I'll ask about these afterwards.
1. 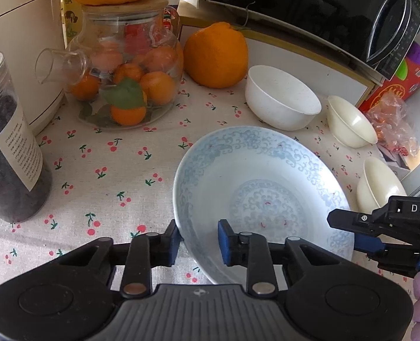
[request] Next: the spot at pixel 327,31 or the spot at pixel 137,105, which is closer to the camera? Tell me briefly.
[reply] The closer one is the spot at pixel 137,105.
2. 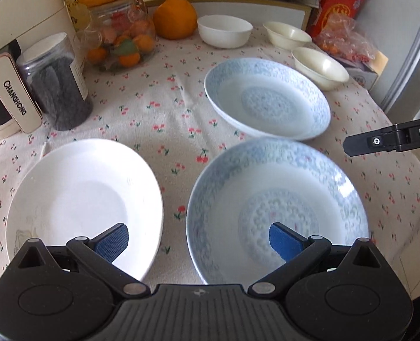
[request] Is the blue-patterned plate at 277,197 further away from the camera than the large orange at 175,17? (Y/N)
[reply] N
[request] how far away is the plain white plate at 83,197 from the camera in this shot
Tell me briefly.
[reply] Depth: 196 millimetres.
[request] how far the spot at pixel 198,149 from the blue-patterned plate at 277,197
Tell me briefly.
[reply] Around 99 millimetres.
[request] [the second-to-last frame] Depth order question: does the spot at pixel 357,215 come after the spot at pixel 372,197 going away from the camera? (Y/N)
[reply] N
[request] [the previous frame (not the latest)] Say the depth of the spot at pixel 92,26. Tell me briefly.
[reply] Approximately 140 millimetres.
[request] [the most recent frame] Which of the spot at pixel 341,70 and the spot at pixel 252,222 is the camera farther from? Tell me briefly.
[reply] The spot at pixel 341,70 is further.
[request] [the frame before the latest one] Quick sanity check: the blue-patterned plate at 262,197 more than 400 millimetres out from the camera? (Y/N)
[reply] N
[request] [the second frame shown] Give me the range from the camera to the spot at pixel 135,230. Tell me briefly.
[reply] 181 millimetres or so.
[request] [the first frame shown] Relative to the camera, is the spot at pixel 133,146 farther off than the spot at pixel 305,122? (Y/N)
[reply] N
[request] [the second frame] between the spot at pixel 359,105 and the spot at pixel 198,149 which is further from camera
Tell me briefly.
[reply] It would be the spot at pixel 359,105.
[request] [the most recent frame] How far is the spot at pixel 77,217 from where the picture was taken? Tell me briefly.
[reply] 184 millimetres from the camera.
